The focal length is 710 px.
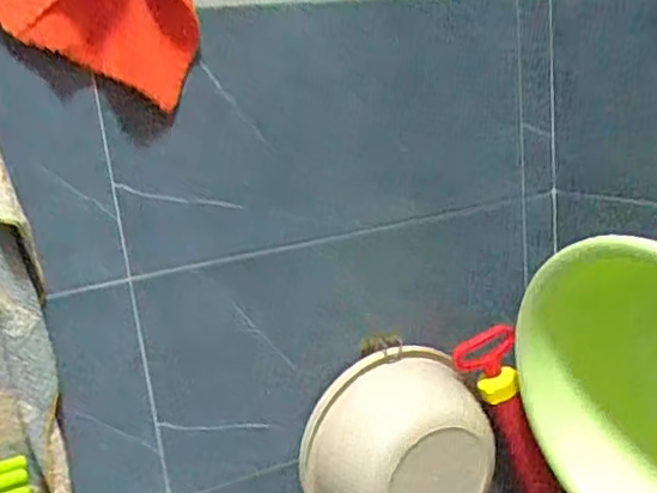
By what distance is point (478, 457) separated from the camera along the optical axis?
92.2 cm

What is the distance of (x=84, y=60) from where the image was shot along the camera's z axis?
29.24 inches

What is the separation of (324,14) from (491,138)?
0.260 m

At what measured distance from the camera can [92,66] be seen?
745 millimetres

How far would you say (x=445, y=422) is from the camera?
0.926 m

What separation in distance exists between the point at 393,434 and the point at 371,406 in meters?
0.050

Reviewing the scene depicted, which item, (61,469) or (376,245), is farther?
(376,245)

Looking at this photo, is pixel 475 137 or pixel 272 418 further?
pixel 272 418

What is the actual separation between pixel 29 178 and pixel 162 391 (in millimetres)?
295

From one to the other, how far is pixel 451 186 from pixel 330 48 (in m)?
0.289

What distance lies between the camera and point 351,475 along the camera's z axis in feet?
3.073

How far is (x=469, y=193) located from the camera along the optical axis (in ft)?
3.353

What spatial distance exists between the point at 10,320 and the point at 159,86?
0.951 feet

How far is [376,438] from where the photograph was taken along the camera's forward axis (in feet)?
3.113

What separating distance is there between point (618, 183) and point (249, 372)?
0.602 m

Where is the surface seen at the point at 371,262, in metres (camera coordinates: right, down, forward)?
(0.067, 0.025, 1.102)

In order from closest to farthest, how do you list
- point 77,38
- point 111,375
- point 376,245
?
point 77,38
point 111,375
point 376,245

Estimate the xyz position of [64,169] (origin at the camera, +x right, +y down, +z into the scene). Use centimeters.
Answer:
(-28.4, -8.3, 76.8)

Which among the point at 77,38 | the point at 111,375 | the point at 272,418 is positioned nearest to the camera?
the point at 77,38

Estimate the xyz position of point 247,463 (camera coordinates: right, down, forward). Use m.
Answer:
(-0.107, 0.285, 0.925)

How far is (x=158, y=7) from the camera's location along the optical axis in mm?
761

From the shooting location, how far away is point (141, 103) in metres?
0.769

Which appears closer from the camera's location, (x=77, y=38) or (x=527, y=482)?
(x=77, y=38)
